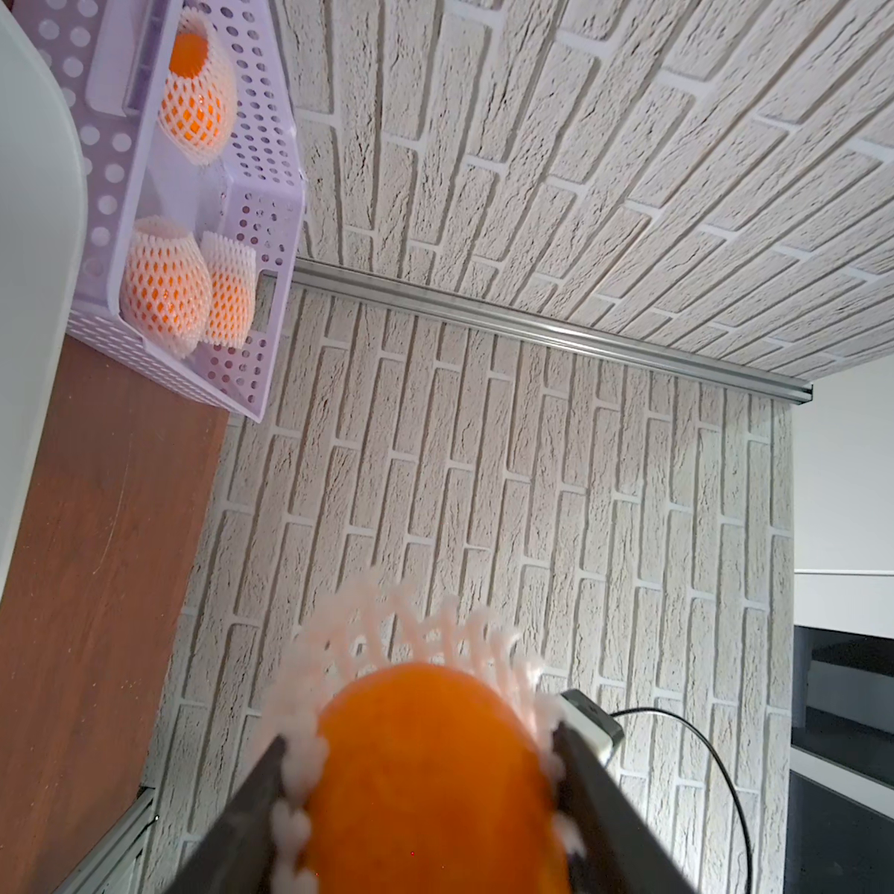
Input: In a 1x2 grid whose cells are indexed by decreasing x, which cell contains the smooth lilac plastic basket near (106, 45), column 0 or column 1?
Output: column 1
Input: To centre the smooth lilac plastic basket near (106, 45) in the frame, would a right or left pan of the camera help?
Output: left
